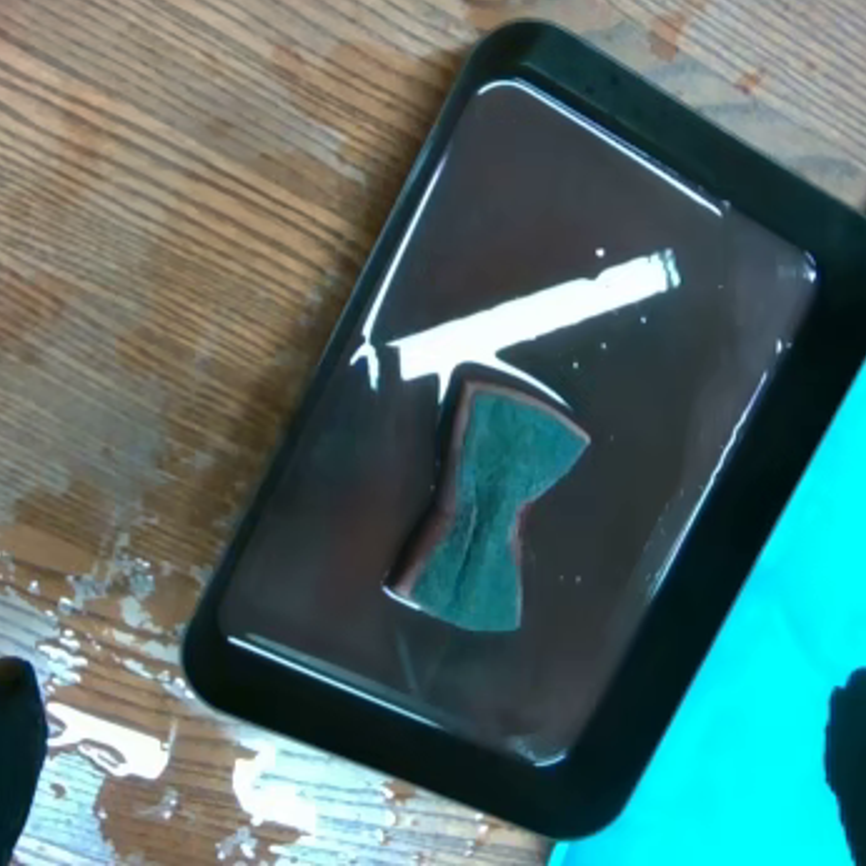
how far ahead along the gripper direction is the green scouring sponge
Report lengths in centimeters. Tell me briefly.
20.1 centimeters from the fingertips.
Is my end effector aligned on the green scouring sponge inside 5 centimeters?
no
